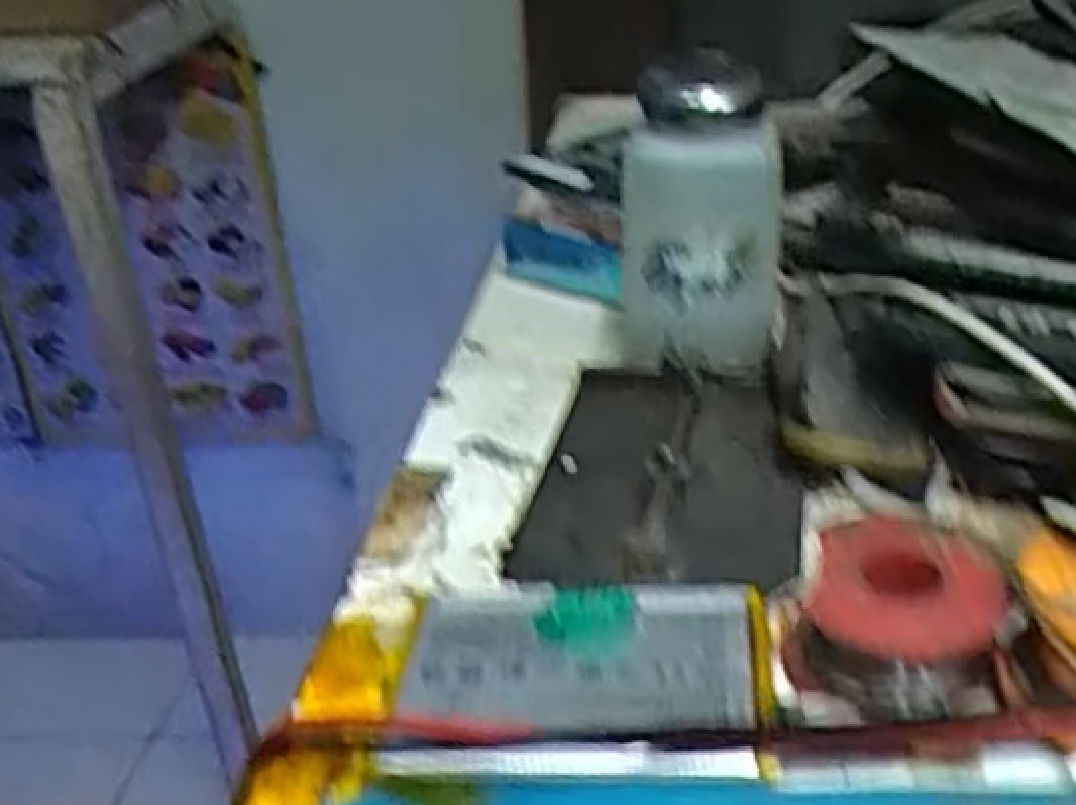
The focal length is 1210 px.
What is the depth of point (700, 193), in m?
0.381
